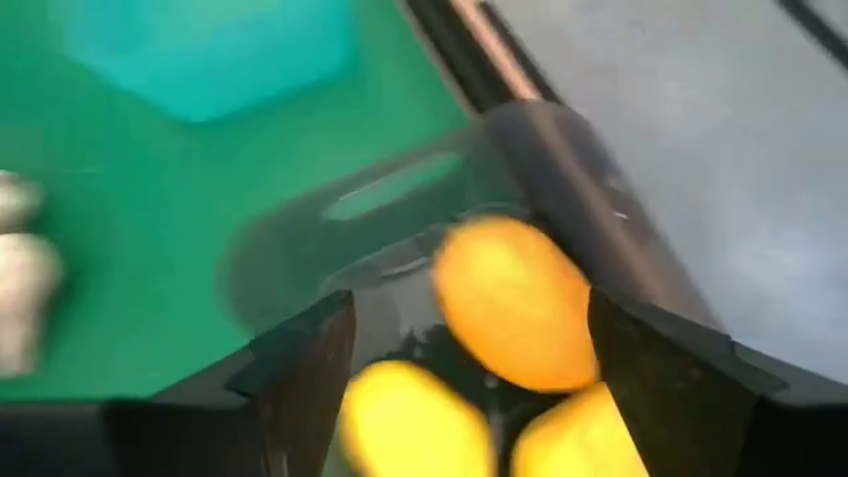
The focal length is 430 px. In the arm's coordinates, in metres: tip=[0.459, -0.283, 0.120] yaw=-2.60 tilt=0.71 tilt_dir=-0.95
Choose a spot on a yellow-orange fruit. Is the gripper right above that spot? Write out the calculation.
Yellow-orange fruit: at (514, 304)
Going straight down, the gripper lands at: (456, 351)
Error right in the picture ≈ 0.024 m
Error up in the picture ≈ 0.015 m
Picture right, in the arm's axes = (cos(yaw), sin(yaw)) = (cos(-2.60), sin(-2.60)) = (-0.857, -0.516)
Picture up, in the arm's axes = (-sin(yaw), cos(yaw)) = (0.516, -0.857)
Move = error right × picture right + error up × picture up = 0.024 × (-0.857, -0.516) + 0.015 × (0.516, -0.857) = (-0.013, -0.025) m
New position = tip + move = (0.459, -0.283) + (-0.013, -0.025) = (0.446, -0.308) m
Length of the move = √((-0.013)² + (-0.025)²) = 0.028 m
Lined up (within 0.02 m)? 0.028 ≥ 0.02, so no
